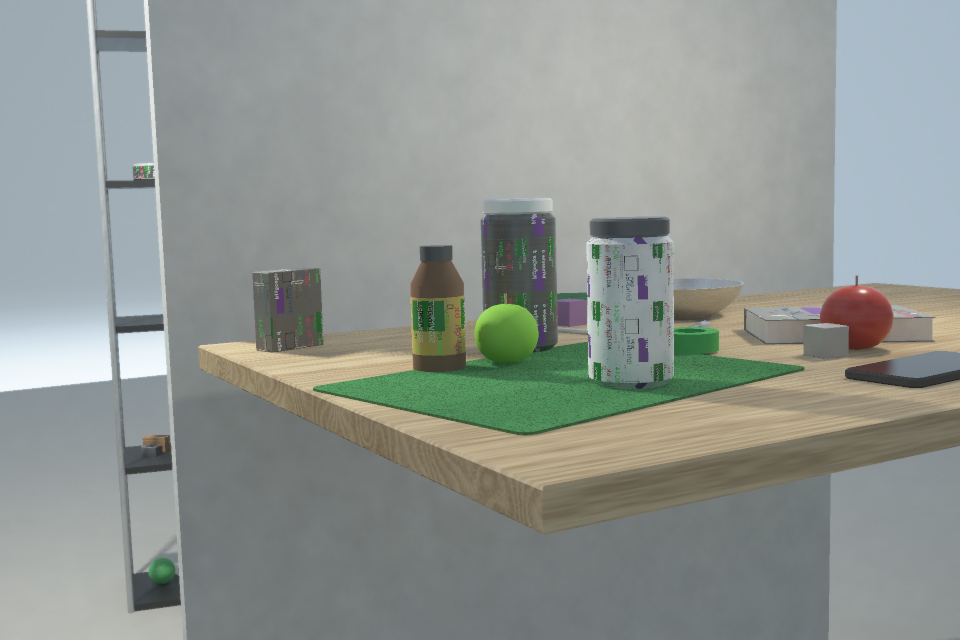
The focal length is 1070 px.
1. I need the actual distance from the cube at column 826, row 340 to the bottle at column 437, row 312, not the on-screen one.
0.36 meters.
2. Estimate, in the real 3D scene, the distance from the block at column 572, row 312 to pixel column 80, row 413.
3.52 meters.
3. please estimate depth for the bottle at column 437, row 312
0.96 meters.
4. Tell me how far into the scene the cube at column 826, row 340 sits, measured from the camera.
0.99 meters.
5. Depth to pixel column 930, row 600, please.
2.16 meters.
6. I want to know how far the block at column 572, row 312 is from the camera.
1.28 meters.
